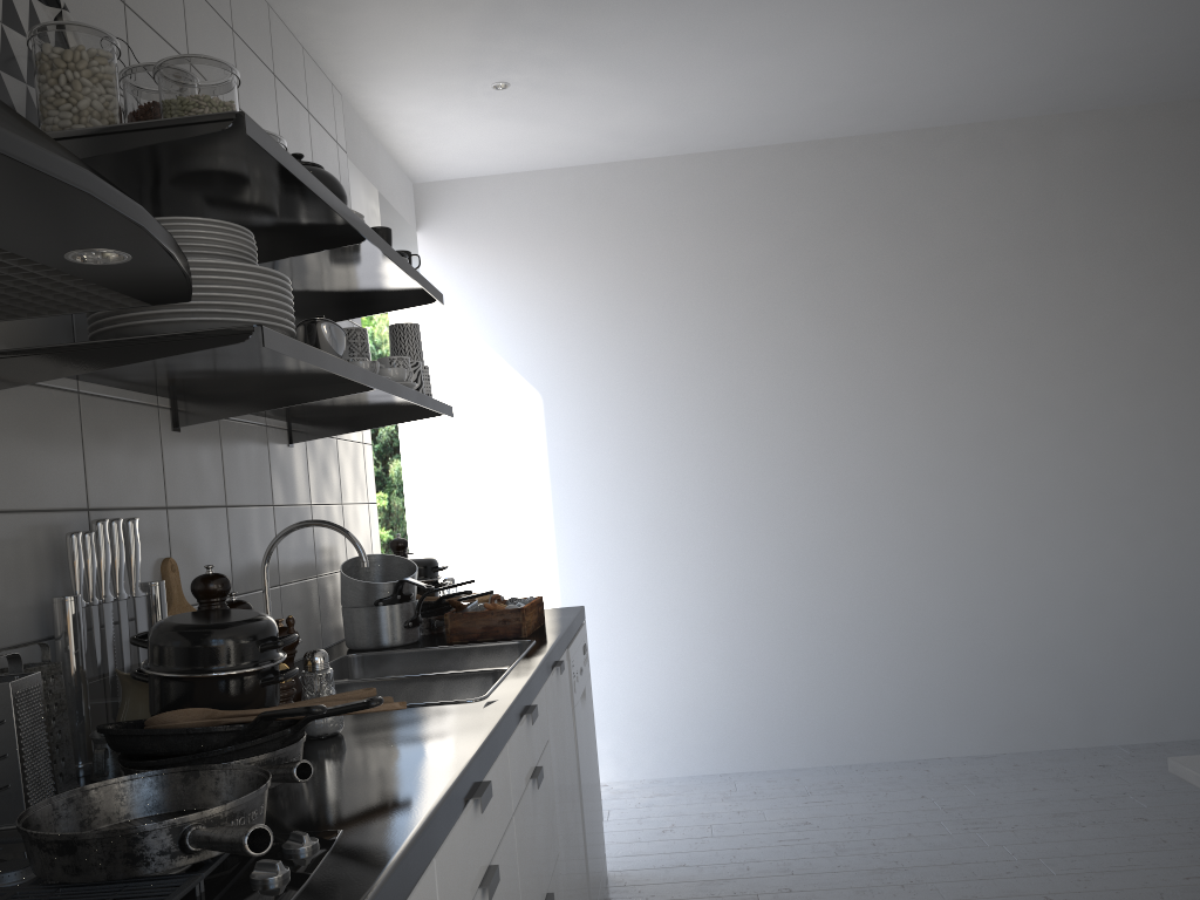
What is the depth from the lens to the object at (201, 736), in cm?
135.1
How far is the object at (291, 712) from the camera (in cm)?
135.4
